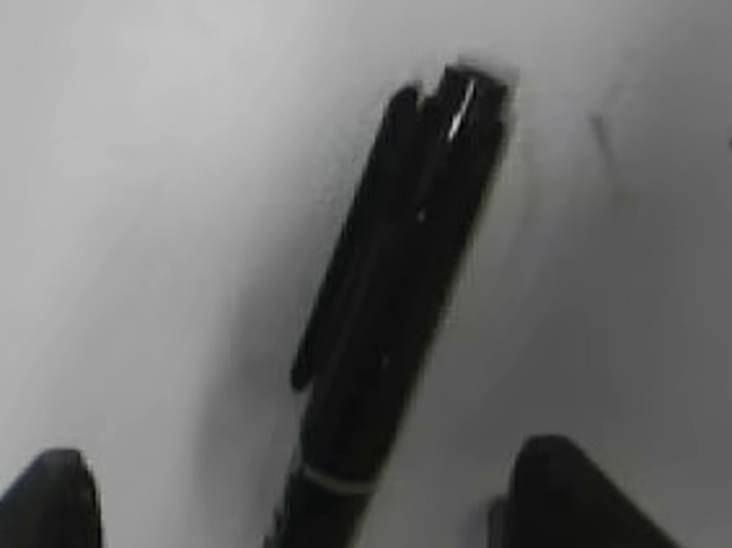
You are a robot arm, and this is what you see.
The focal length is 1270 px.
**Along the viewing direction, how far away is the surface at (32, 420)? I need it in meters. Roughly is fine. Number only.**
0.14

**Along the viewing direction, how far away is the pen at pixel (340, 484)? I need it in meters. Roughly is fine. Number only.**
0.14

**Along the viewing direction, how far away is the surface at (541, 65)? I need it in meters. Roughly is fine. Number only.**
0.12

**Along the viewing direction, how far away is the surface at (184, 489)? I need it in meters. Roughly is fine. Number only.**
0.14

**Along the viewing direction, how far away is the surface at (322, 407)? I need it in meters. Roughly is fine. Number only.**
0.14

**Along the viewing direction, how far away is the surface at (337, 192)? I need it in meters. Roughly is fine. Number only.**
0.13

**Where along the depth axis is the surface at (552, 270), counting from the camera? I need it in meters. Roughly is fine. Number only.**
0.13

